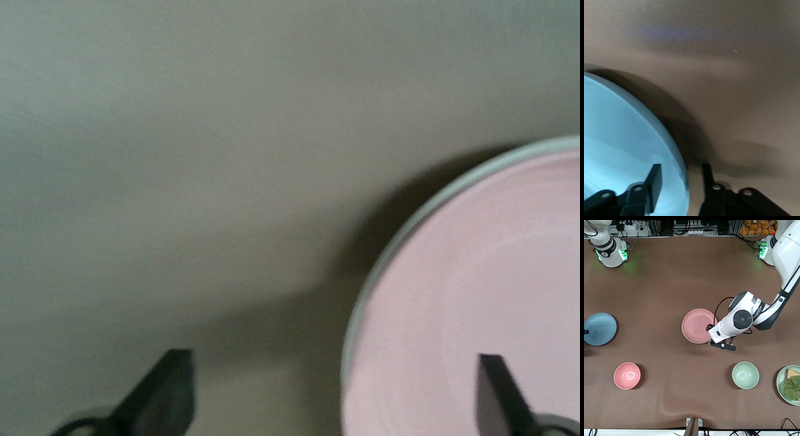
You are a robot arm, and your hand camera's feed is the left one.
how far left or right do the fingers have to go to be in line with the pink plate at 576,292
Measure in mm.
right by 102 mm
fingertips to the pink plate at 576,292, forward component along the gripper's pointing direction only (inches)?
2.4 in
